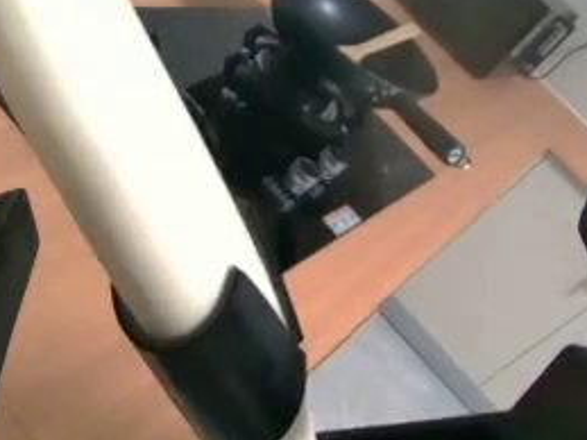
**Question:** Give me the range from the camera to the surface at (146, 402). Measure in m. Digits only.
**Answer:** 0.54

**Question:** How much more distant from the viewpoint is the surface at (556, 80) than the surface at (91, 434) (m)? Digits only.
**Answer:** 1.38

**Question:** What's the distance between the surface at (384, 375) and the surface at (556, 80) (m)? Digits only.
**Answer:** 0.89

